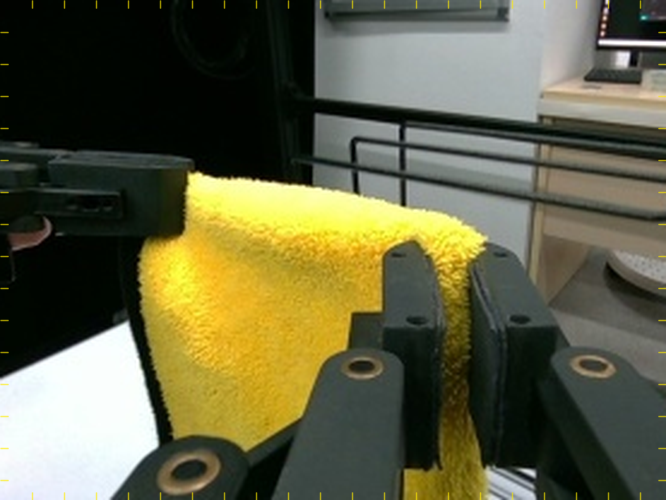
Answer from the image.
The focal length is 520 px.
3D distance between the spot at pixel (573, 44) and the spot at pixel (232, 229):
1602 mm
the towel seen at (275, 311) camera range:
156 mm
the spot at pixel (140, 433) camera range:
480 mm
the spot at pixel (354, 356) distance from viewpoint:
72 mm
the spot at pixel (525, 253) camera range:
1544 mm
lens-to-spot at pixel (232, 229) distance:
166 mm
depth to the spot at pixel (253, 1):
1518 mm
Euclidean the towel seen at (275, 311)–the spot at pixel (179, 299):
41 mm
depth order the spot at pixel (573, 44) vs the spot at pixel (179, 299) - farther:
The spot at pixel (573, 44)
